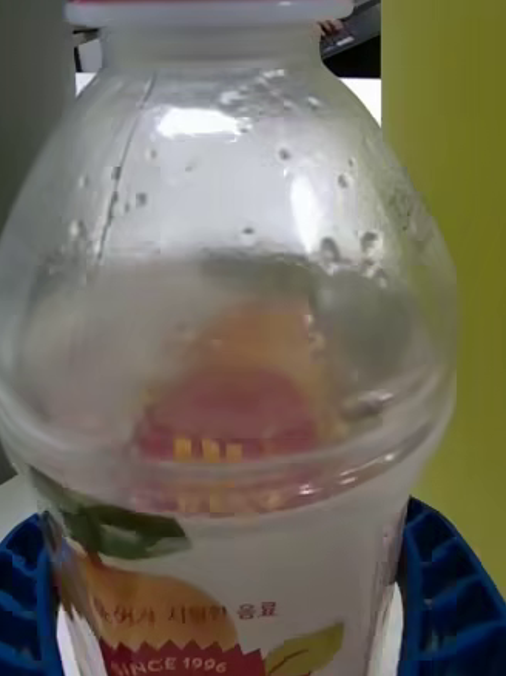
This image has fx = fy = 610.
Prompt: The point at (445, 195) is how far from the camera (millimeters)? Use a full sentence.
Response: The camera is separated from the point at (445, 195) by 141 mm.

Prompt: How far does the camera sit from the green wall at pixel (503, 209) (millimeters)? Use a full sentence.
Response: The z-distance from the camera to the green wall at pixel (503, 209) is 129 mm.

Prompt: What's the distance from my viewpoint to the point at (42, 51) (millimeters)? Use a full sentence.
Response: The z-distance from the camera to the point at (42, 51) is 193 mm.

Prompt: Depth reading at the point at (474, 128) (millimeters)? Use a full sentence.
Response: The z-distance from the camera to the point at (474, 128) is 128 mm.

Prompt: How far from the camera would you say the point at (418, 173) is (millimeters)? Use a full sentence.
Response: The point at (418, 173) lies at roughly 147 mm from the camera.

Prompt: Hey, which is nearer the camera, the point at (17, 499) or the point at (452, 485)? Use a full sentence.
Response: Between the point at (452, 485) and the point at (17, 499), the nearer to the camera turns out to be the point at (452, 485).

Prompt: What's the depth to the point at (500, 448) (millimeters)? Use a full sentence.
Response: The range from the camera to the point at (500, 448) is 162 mm.

